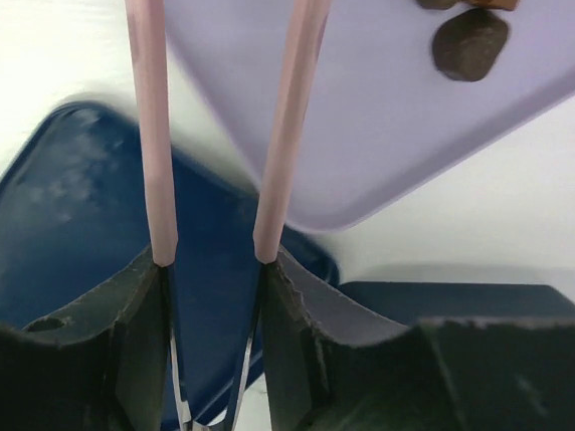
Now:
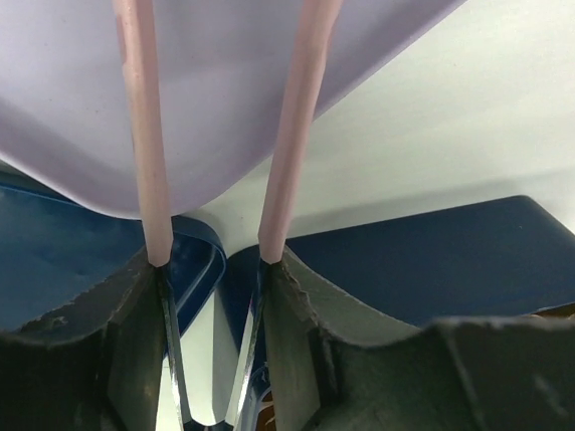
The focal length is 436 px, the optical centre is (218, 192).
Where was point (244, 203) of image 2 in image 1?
[354, 246]
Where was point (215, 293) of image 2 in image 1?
hidden
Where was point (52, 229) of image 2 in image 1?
[234, 236]
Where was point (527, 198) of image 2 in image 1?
[551, 288]
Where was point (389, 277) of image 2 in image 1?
[453, 318]
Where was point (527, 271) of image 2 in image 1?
hidden
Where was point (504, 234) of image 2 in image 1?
[536, 308]
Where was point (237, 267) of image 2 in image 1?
hidden
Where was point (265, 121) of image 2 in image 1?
[384, 186]
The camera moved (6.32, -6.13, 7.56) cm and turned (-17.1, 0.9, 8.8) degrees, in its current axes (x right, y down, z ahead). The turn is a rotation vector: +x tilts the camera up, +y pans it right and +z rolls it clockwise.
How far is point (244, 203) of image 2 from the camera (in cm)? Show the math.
Match in image 1: (354, 246)
Lens distortion: small
Without the rotation = (354, 246) rotated by (17.1, -0.9, -8.8) degrees = (345, 94)
Shift in y = 94 - 203 = -109 px
Pixels from centre = 94 - 192 = -98 px
Depth = (focal length * move down - pixels from centre * move ahead) / shift = (436 * (-6.13) - (-98) * 7.56) / (-109) = (-2672.68 - (-740.88)) / (-109) = -1931.8 / (-109) = 17.7 cm
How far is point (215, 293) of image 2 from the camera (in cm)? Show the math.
Match in image 1: hidden, so can't triangulate
Depth by eye ≈ 20.8 cm
